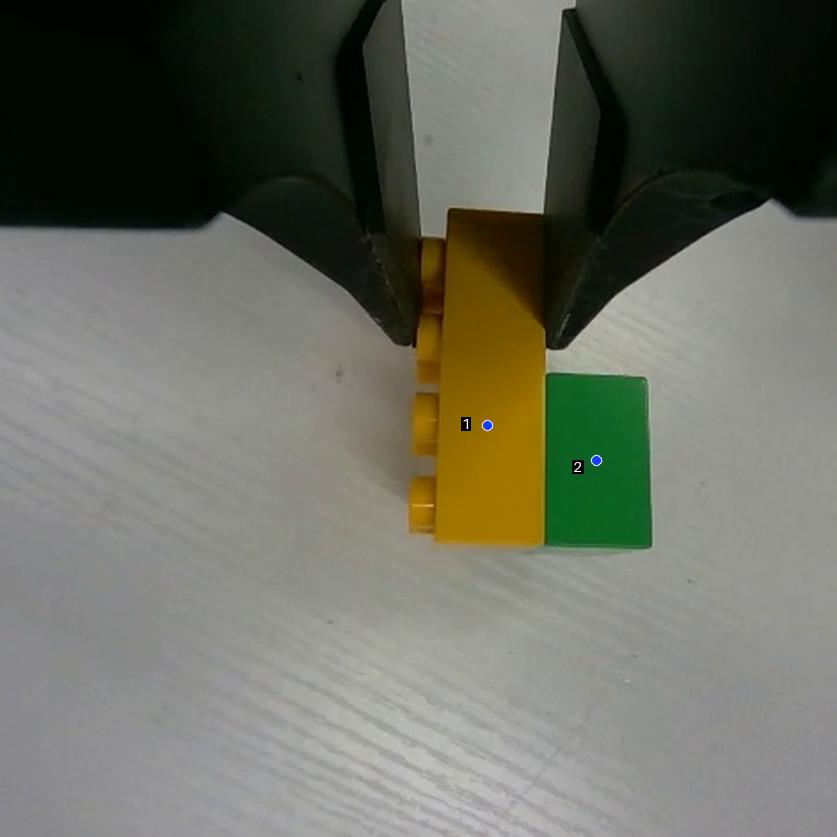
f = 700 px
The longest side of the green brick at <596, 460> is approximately 3 cm.
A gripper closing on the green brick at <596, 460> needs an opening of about 2 cm.
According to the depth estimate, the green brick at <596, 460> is 12 cm from the camera.
